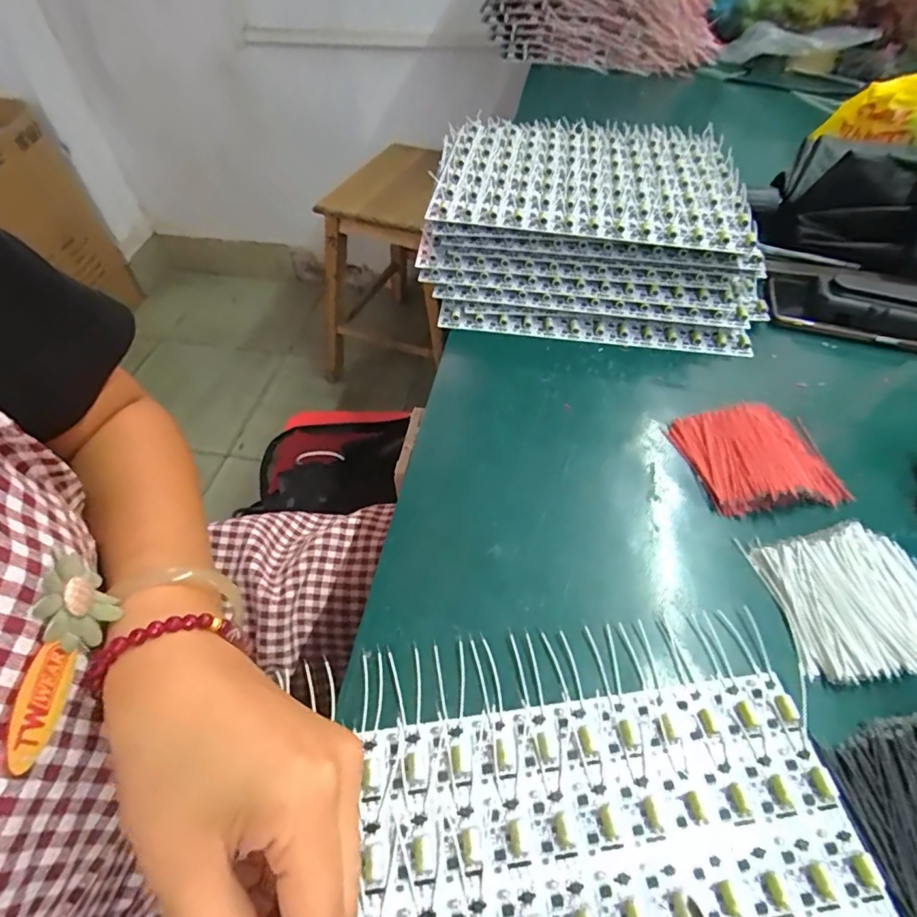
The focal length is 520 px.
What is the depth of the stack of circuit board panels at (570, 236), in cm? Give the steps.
Endpoints: (422, 227), (764, 258)
Actual size ≈ 36.8 cm
Size in pixels = sqrt((764 - 422)^2 + (258 - 227)^2) = 343 px
Depth = focal length * actual size / size in pixels = 520 * 36.8 / 343 = 55.8 cm
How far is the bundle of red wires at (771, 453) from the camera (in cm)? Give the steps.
Endpoints: (669, 427), (852, 498)
Actual size ≈ 14.9 cm
Size in pixels = sqrt((852 - 669)^2 + (498 - 427)^2) = 196 px
Depth = focal length * actual size / size in pixels = 520 * 14.9 / 196 = 39.5 cm
